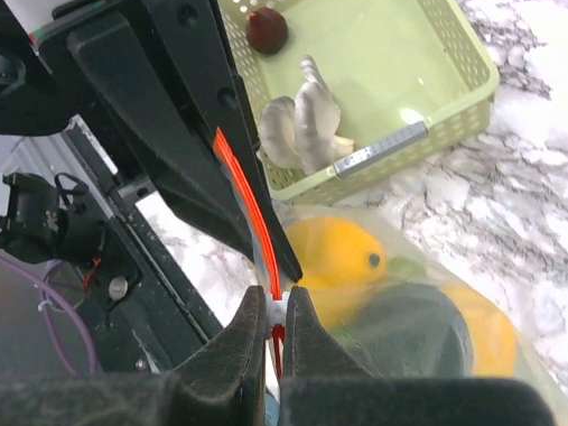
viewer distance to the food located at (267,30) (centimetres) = 49.7
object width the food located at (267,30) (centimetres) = 4.7
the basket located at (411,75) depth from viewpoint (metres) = 0.449
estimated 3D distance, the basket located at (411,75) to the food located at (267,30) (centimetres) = 17.4
